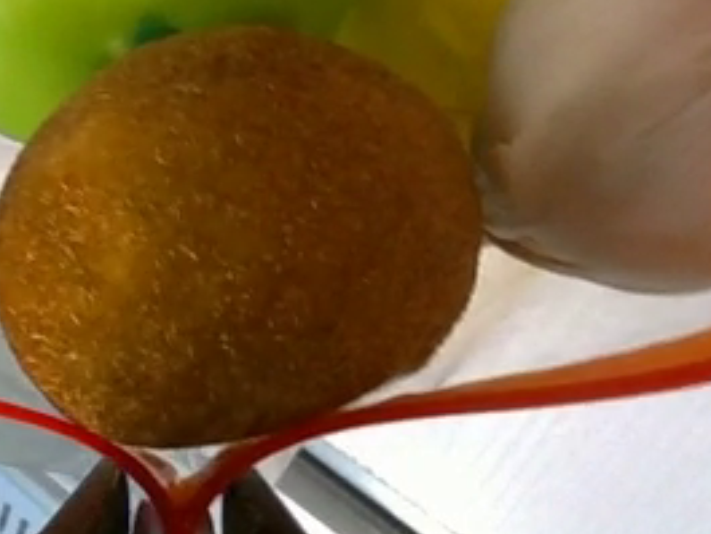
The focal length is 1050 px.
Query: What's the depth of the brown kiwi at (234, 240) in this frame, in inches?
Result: That's 4.2 inches.
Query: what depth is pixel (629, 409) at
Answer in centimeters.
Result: Estimated at 31.2 centimeters.
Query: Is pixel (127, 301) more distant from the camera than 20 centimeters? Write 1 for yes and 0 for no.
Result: 0
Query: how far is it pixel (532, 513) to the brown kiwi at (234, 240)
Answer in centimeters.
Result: That's roughly 25.1 centimeters.
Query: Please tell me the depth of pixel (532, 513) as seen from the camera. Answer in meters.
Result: Around 0.336 meters.
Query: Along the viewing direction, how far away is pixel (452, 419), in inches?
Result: About 13.4 inches from the camera.
